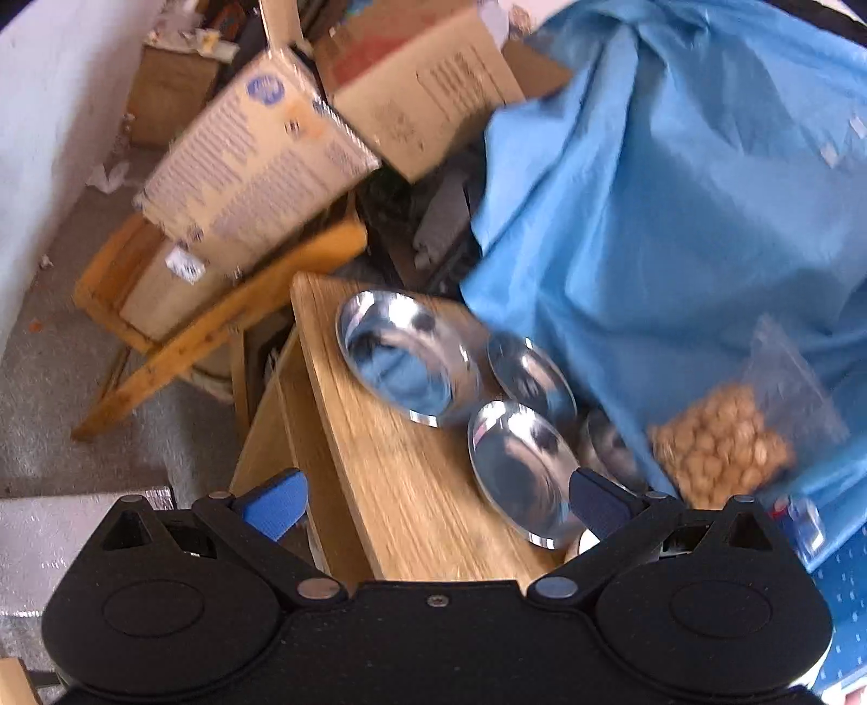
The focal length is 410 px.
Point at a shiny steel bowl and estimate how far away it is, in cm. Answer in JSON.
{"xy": [528, 375], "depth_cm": 56.2}
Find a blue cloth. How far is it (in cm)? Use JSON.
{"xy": [684, 194], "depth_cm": 39.3}
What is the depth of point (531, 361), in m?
0.57
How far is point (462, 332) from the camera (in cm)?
54.3
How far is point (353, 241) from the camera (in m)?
0.49
